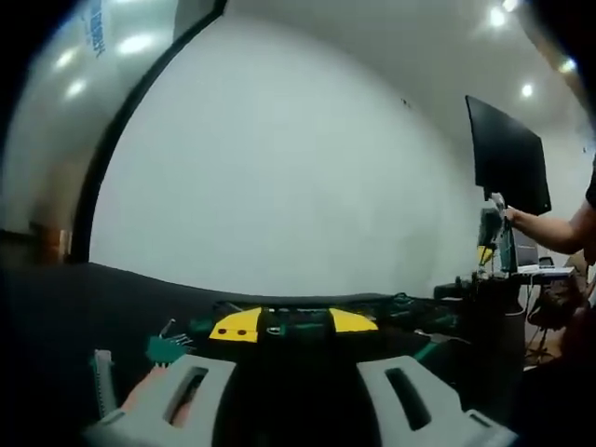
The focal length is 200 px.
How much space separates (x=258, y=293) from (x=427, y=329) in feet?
1.738

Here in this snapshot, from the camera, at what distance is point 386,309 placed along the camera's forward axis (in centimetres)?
39.8

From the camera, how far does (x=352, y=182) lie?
87.8 cm

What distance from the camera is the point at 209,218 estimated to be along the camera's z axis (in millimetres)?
583

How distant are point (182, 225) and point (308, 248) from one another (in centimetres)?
45.5

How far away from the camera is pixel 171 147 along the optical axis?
21.16 inches

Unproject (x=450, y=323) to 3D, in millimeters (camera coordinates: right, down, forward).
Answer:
(262, 178, 241)

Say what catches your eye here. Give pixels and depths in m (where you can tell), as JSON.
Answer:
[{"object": "plain white wall", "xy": [279, 158], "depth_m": 0.725}, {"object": "black monitor", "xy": [507, 154]}, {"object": "ribbed metal strip", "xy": [102, 382]}]

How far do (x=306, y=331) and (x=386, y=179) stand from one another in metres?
0.984

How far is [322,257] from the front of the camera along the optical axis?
756 millimetres

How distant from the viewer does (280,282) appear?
666 mm

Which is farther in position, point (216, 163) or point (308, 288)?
point (308, 288)

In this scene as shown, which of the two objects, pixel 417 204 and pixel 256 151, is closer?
pixel 256 151

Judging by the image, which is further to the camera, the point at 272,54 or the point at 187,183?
the point at 272,54

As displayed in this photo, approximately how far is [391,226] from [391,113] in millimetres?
875

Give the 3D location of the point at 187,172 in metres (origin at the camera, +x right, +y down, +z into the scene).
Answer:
(-0.382, -0.168, 0.562)

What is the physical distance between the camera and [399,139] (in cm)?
114.9

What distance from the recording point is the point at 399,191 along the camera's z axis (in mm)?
1045
